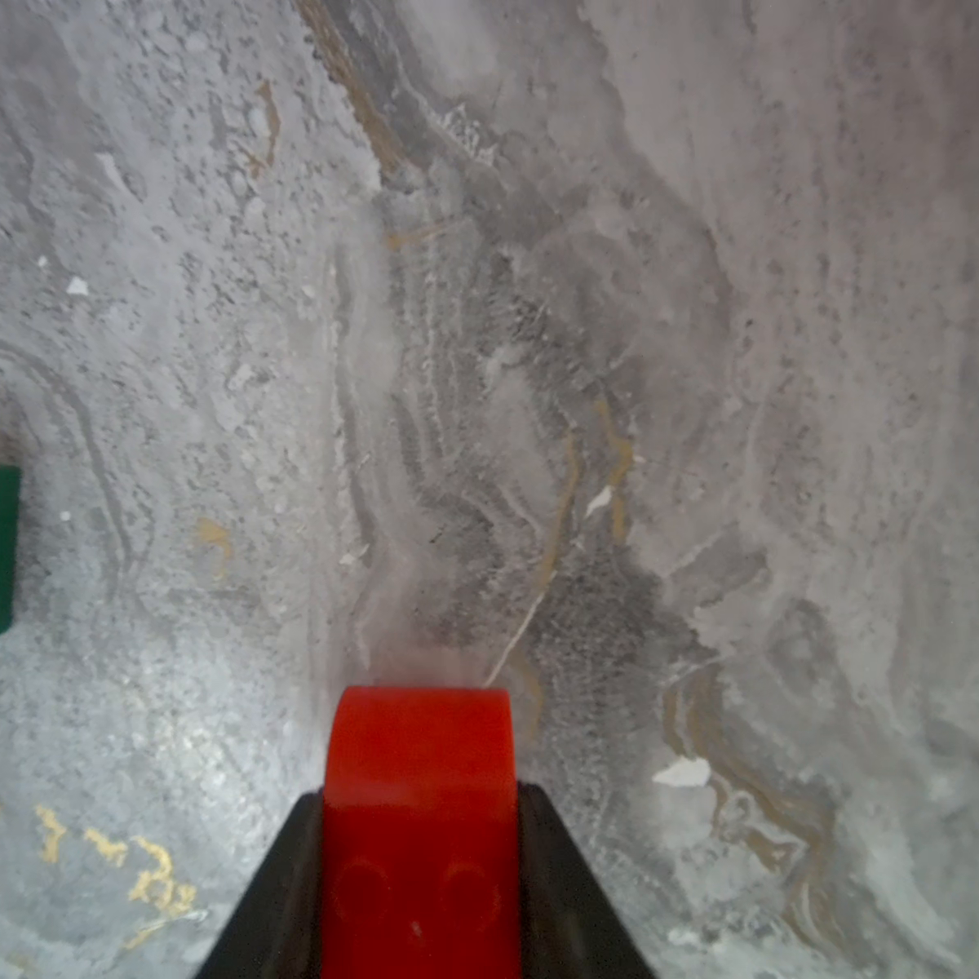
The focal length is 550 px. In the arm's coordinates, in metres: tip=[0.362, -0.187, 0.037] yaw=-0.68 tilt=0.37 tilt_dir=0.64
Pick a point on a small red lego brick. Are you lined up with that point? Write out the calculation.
Small red lego brick: pixel (419, 899)
Spot straight below the gripper: (419, 811)
Offset right in the image ≈ -0.001 m
Offset up in the image ≈ 0.002 m
Image right, in the arm's axes = (cos(yaw), sin(yaw)) = (cos(-0.68), sin(-0.68)) = (0.778, -0.629)
Image up, in the arm's axes = (-sin(yaw), cos(yaw)) = (0.629, 0.778)
Move = offset right × image right + offset up × image up = -0.001 × (0.778, -0.629) + 0.002 × (0.629, 0.778) = (0.000, 0.002) m
New position = tip + move = (0.362, -0.187) + (0.000, 0.002) = (0.362, -0.185) m
Distance to move = √(0.000² + 0.002²) = 0.002 m
Lined up (within 0.02 m)? 0.002 < 0.02, so yes
